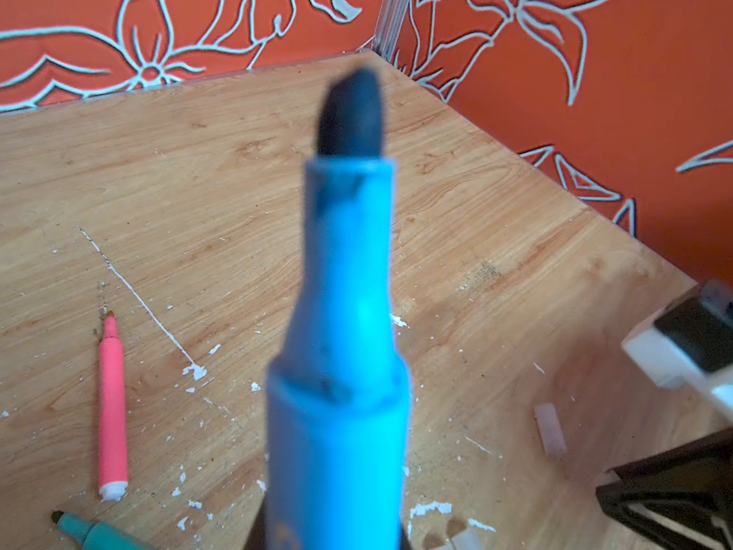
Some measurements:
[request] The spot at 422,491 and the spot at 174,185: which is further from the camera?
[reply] the spot at 174,185
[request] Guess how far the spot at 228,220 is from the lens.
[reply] 37.3 cm
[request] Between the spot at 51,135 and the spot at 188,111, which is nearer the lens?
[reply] the spot at 51,135
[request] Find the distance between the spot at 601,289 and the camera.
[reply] 47.0 cm
